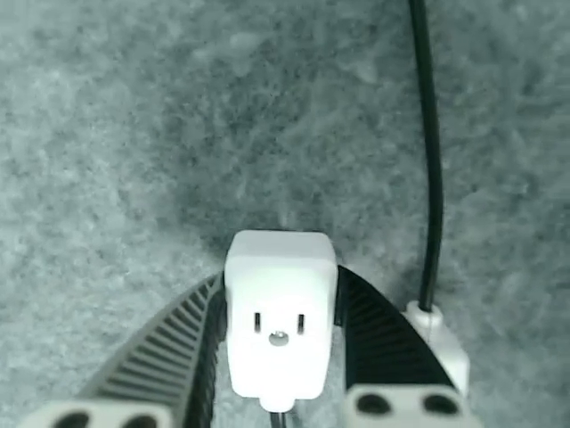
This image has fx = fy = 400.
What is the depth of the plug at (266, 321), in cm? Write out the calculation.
Actual size ≈ 2.9 cm
Endpoints: (228, 320), (332, 323)
Size in the image = √((332 − 228)² + (323 − 320)²) = 104 px
Distance from the camera = focal length × actual size ÷ size in the image = 400 × 2.9 ÷ 104 = 11.2 cm
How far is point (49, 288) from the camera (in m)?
0.13
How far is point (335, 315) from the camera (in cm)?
11.6
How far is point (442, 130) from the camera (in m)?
0.11
